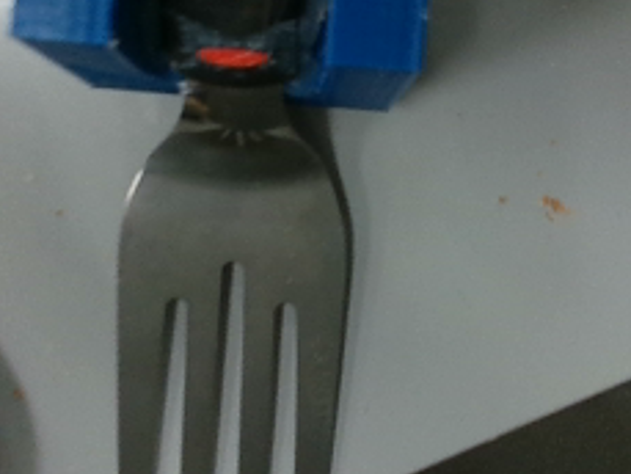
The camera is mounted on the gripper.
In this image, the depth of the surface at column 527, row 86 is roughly 152 millimeters.
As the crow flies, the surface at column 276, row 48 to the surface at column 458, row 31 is 48 millimeters.
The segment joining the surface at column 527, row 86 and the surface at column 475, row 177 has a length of 19 millimeters.
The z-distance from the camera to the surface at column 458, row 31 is 149 millimeters.
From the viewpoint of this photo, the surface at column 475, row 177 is 157 millimeters away.
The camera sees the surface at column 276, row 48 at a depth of 114 millimeters.
